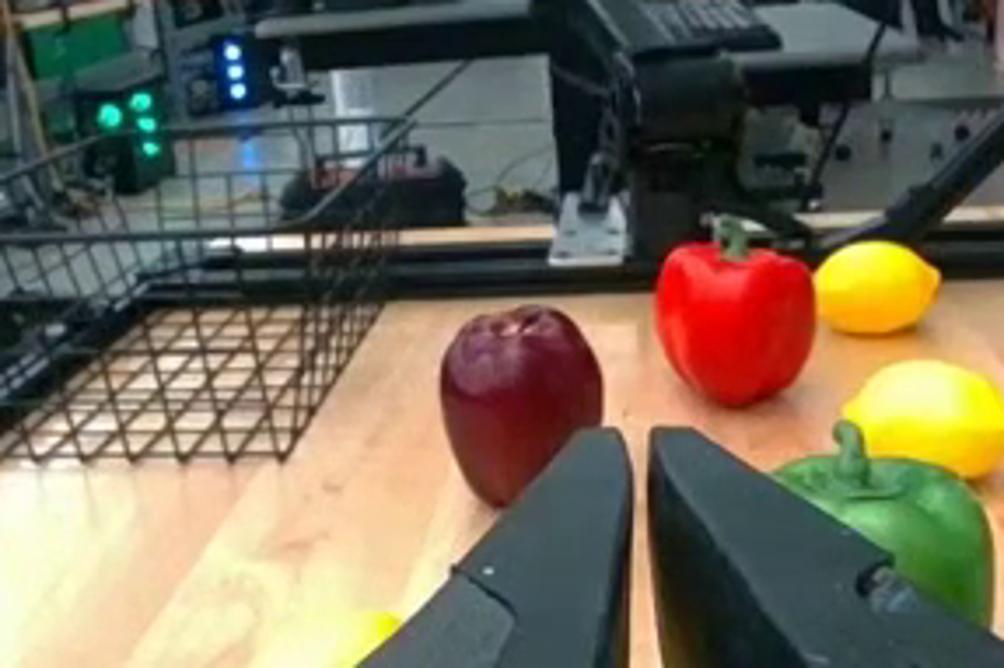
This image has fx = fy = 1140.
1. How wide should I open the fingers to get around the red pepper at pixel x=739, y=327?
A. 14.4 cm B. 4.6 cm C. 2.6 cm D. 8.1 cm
D
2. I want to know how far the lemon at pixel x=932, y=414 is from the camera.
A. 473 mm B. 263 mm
A
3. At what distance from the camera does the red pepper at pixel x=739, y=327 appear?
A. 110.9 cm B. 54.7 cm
B
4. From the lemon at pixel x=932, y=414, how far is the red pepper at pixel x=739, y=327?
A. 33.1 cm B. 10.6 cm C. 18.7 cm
B
